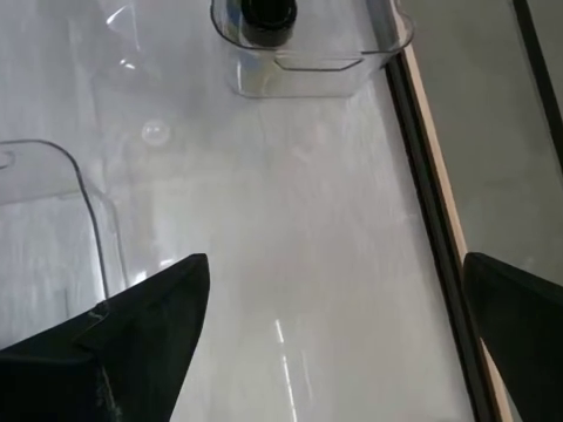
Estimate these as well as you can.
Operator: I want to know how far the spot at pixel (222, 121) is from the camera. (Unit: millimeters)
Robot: 390 millimeters
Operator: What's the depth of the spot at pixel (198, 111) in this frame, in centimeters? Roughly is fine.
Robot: 39 centimeters
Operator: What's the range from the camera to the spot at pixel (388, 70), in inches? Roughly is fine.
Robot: 17 inches
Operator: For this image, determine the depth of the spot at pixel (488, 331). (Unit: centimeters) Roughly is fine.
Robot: 9 centimeters
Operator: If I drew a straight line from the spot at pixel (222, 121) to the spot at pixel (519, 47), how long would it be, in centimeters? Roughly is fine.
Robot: 156 centimeters
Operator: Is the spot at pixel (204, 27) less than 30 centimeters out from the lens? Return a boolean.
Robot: false
